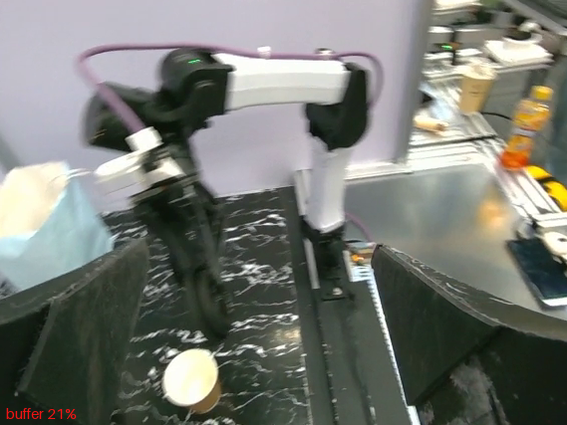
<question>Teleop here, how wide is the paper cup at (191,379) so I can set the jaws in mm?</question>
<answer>Maybe 93 millimetres.</answer>
